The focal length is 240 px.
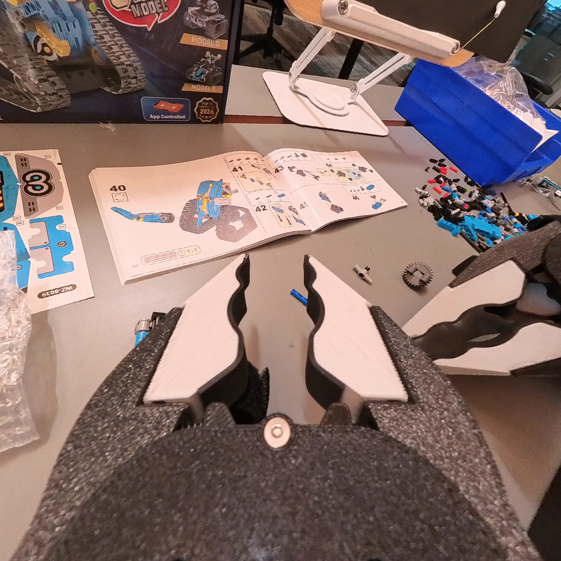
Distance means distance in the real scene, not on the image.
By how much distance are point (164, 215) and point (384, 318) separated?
8.36 inches

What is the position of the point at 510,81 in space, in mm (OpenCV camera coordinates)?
(435, -376, 446)

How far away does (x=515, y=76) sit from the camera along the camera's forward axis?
45.4cm

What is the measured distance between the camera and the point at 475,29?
13.20 inches

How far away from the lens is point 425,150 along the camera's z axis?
469mm

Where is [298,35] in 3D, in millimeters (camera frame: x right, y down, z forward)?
(181, -2503, 2407)

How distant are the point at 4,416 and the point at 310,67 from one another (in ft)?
9.859

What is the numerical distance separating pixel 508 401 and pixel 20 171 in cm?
49.1

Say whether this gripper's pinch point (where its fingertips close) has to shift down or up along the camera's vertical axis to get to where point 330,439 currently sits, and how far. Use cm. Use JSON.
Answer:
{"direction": "down", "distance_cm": 4.8}

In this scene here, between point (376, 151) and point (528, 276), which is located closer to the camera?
point (528, 276)

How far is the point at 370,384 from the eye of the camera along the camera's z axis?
6.5 centimetres

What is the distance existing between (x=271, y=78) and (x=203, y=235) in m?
0.392

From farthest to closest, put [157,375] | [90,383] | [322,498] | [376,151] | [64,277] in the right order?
[376,151], [64,277], [90,383], [157,375], [322,498]

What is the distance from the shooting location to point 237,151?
0.279 metres

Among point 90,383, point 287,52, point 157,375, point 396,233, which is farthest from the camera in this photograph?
point 287,52

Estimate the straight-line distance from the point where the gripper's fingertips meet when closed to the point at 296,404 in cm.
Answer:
10.8

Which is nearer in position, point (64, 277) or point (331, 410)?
point (331, 410)

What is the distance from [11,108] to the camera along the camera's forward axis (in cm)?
21.6

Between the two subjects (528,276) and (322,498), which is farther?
(528,276)

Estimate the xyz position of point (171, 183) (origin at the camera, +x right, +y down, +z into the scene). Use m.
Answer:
(-0.112, -0.100, 0.242)

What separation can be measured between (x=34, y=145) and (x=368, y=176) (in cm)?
38.9

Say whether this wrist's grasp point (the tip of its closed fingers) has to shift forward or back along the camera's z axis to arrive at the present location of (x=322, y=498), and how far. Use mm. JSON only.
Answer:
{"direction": "back", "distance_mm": 110}

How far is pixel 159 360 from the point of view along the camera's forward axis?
0.072 metres

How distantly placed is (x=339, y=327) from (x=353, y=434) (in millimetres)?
37

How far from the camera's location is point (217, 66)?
0.259 metres

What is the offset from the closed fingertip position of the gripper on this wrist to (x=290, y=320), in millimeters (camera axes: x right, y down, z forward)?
(9, 49, 52)

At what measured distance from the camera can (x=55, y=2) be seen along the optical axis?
176 mm
